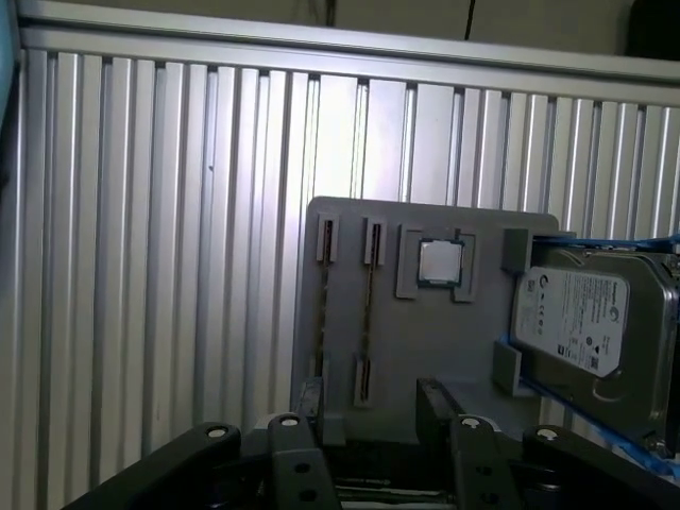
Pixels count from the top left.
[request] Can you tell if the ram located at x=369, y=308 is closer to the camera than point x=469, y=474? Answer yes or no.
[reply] No
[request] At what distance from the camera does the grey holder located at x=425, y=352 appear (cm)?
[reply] 34.0 cm
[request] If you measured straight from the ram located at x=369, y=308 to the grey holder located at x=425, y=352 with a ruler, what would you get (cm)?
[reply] 5.9 cm
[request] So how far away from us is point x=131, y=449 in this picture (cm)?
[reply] 33.7 cm
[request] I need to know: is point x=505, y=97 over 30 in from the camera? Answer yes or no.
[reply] No
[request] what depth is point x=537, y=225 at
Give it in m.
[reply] 0.341 m
